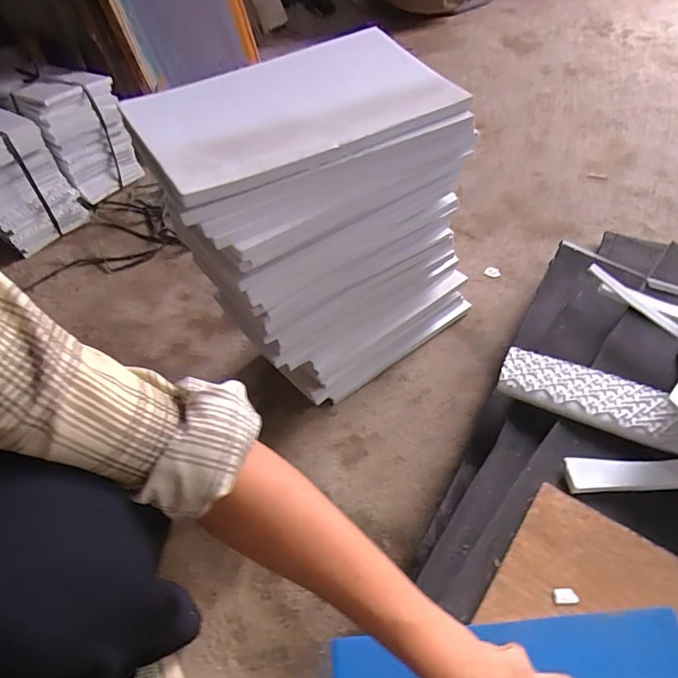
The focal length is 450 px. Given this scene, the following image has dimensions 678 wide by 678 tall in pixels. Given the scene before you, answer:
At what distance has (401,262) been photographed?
0.581 metres

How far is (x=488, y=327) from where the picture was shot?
753 millimetres

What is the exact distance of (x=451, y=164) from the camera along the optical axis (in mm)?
476

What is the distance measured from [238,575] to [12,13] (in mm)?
1423

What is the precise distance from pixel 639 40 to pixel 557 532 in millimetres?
1786

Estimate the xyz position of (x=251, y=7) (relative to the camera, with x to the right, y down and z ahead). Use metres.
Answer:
(-0.332, -1.257, 1.710)

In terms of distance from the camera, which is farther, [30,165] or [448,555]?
[30,165]

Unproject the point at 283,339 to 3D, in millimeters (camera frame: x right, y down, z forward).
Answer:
(-64, 0, 518)

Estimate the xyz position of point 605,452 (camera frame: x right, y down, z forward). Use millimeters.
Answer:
(292, 124, 494)

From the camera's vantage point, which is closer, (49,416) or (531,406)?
(49,416)

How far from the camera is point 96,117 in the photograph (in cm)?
95.5

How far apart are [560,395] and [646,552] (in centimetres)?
17.3

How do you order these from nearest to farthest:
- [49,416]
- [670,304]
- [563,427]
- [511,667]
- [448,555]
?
[49,416]
[511,667]
[448,555]
[563,427]
[670,304]

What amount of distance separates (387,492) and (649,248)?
64.6cm

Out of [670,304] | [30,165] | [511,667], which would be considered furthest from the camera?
[30,165]

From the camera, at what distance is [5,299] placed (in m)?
0.210

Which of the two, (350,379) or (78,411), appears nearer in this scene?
(78,411)

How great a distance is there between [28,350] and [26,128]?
34.81 inches

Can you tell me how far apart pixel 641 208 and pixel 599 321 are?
1.485 ft

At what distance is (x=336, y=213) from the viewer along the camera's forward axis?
42.1 centimetres

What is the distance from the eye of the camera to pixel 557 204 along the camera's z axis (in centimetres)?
95.7

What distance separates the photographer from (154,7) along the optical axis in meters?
1.041

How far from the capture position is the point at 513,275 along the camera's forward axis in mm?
814
